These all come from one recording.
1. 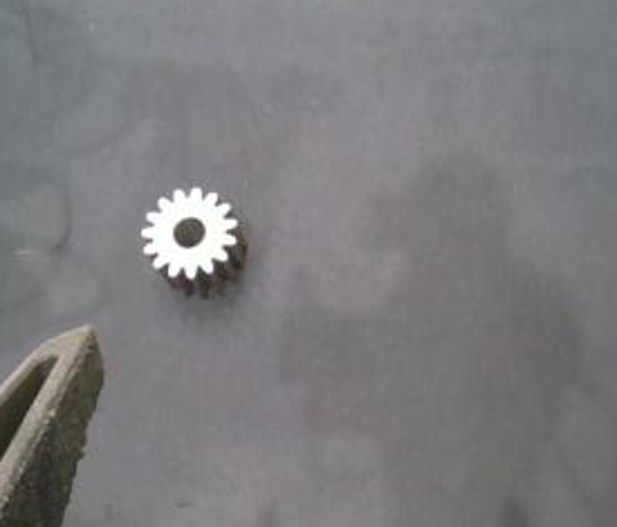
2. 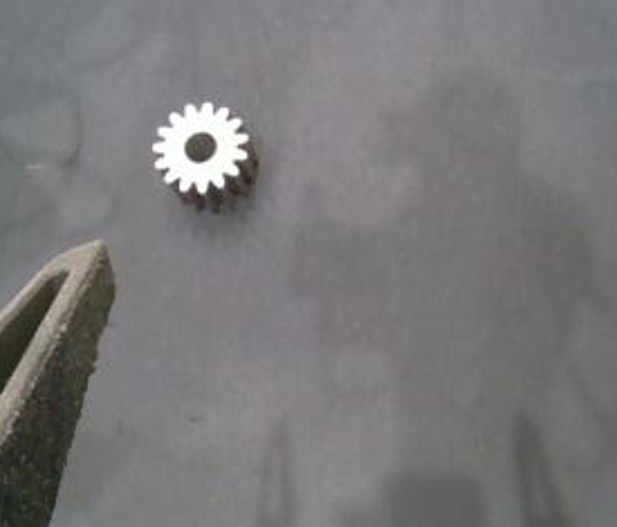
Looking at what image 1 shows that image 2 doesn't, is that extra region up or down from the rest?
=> up
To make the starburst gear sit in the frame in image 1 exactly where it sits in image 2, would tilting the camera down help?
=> yes
